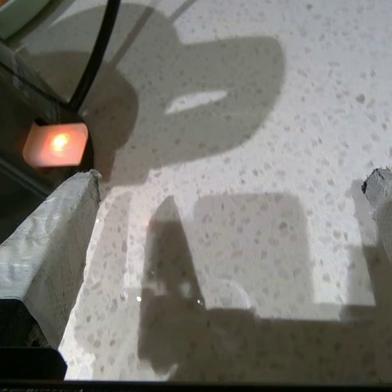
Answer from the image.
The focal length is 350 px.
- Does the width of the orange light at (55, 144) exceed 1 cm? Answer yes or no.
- Yes.
